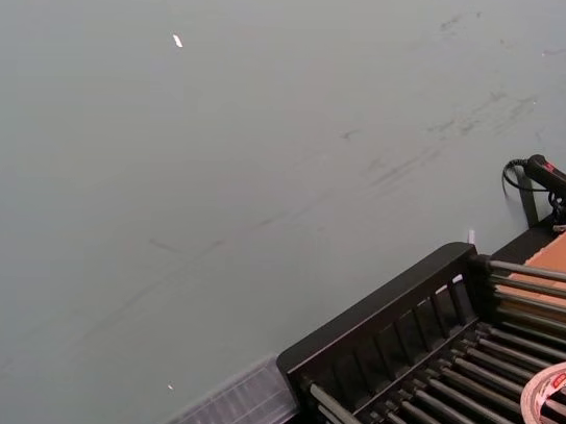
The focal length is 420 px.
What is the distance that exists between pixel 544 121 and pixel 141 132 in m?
0.527

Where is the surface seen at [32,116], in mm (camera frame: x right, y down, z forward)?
(-207, -79, 343)

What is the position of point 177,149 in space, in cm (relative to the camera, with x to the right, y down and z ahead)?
(-9.7, -5.8, 38.5)

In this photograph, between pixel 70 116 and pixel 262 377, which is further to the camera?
pixel 262 377

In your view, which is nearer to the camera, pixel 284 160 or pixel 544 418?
pixel 544 418

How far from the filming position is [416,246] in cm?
50.9

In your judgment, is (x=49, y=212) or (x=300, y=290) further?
(x=300, y=290)

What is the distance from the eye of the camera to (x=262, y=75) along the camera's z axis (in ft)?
1.305

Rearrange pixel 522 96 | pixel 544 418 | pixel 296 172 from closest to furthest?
pixel 544 418 → pixel 296 172 → pixel 522 96

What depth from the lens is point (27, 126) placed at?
1.127ft

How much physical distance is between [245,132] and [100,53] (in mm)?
140

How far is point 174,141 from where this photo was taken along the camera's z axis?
1.257 feet

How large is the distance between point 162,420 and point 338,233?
272mm

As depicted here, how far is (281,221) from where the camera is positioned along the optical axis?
1.420 feet

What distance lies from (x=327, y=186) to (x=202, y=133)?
0.472 feet

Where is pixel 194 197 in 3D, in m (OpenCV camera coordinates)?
(-0.085, -0.014, 0.398)

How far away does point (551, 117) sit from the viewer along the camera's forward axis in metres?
0.571

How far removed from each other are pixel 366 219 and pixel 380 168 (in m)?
0.060

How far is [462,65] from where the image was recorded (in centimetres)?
49.4

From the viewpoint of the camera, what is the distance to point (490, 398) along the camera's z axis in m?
0.338

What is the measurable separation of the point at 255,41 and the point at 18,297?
1.037 feet

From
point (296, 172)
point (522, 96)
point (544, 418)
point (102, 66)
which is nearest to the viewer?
point (544, 418)

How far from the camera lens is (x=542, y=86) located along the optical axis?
55.3cm
